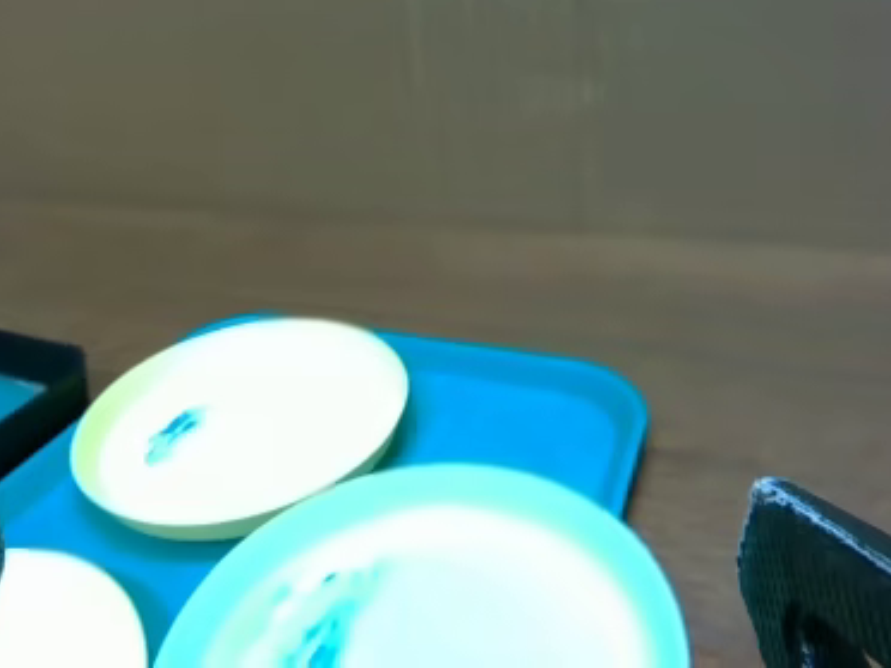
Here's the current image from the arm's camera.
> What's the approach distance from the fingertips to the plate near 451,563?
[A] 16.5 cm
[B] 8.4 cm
[A] 16.5 cm
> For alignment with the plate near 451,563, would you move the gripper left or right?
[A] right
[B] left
[A] right
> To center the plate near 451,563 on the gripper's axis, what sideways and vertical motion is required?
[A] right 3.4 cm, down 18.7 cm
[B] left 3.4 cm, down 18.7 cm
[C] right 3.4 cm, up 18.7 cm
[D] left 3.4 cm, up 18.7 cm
[A] right 3.4 cm, down 18.7 cm
